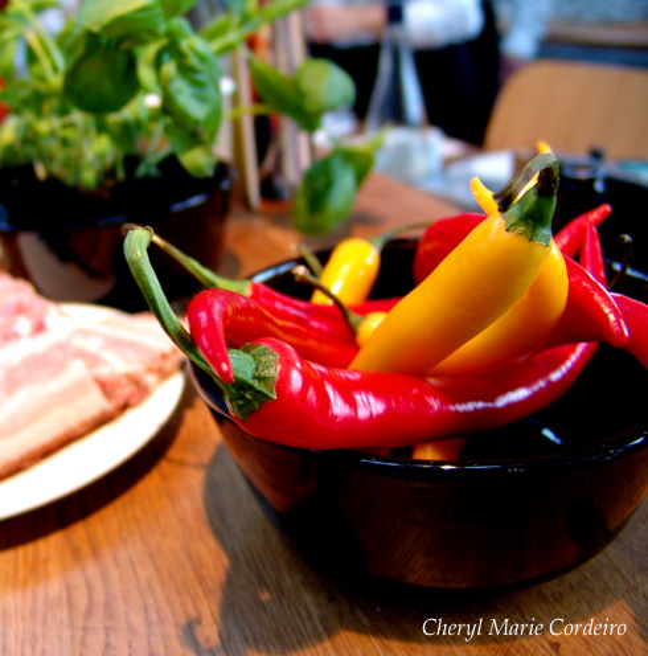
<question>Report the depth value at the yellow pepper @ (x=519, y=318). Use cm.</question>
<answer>I'd say 30.4 cm.</answer>
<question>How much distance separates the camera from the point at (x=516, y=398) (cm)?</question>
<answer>Estimated at 32.9 cm.</answer>
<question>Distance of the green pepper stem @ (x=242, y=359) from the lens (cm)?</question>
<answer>27.1 cm or so.</answer>
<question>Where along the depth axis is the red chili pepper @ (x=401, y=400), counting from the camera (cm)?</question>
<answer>Looks like 30.7 cm.</answer>
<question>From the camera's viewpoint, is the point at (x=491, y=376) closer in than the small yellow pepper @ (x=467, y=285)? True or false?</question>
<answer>false</answer>
